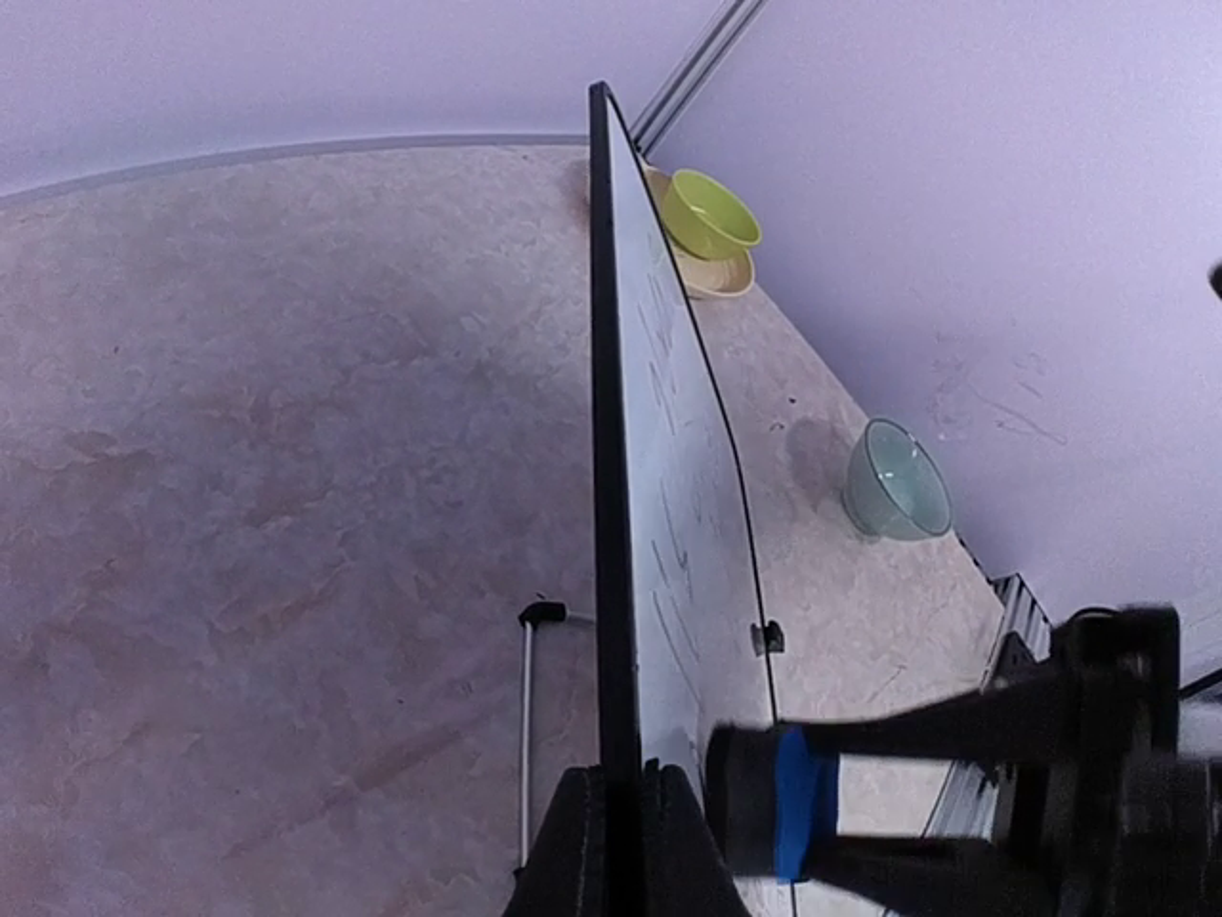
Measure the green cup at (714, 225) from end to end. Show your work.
Real size ≈ 9.9 cm
Edges: (666, 193), (749, 248)
Size in the image = sqrt((749 - 666)^2 + (248 - 193)^2) = 100 px
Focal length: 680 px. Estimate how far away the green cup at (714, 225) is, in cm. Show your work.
Distance from the camera = focal length * real size / size in the image = 680 * 9.9 / 100 = 67.3 cm
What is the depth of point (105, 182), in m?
0.355
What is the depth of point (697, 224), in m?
0.631
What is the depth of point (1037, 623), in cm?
69.8
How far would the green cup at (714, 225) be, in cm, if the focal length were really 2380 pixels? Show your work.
Distance from the camera = focal length * real size / size in the image = 2380 * 9.9 / 100 = 235.6 cm
